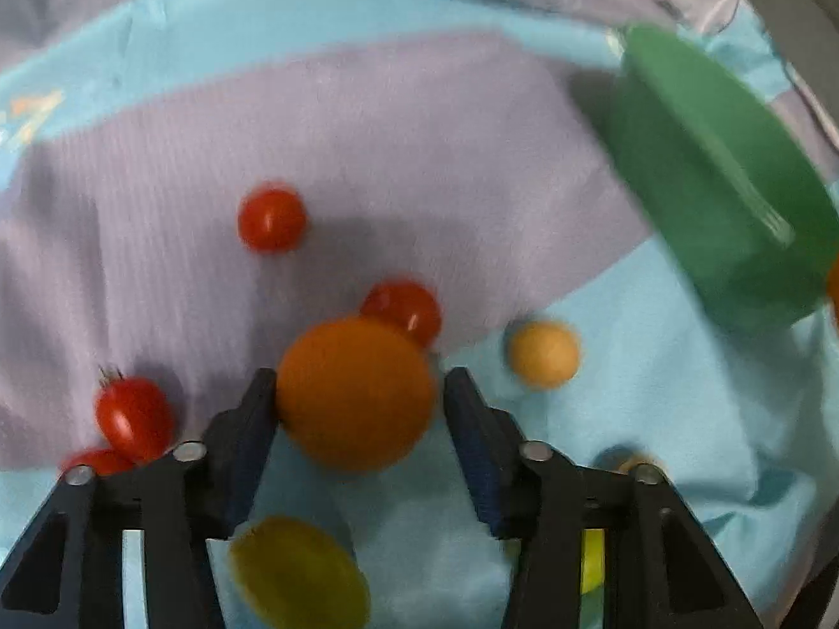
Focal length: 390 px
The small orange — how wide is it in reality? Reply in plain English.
0.043 metres, roughly.
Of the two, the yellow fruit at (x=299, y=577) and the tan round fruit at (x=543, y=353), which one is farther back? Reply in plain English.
It's the tan round fruit.
